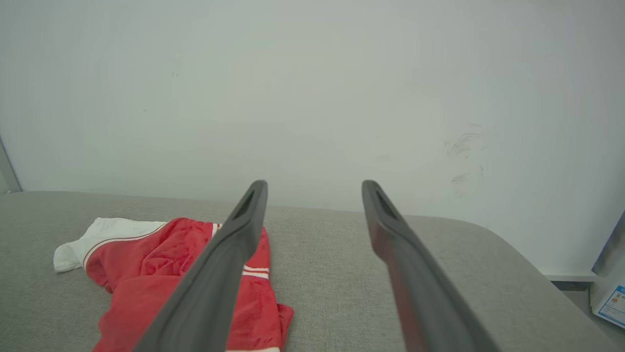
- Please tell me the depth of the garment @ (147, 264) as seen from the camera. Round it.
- Approximately 10 in.
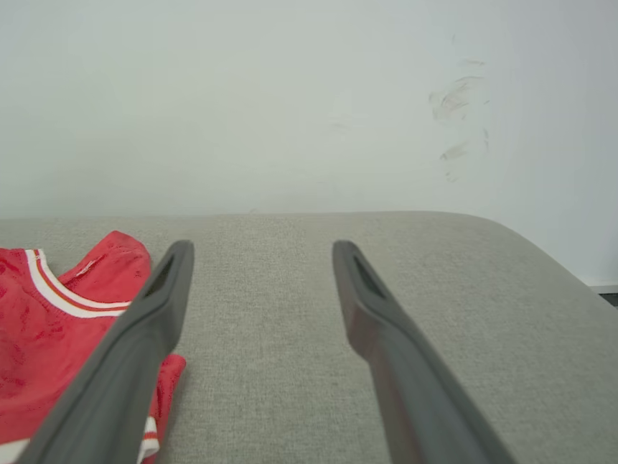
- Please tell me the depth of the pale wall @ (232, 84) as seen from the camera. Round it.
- Approximately 21 in.
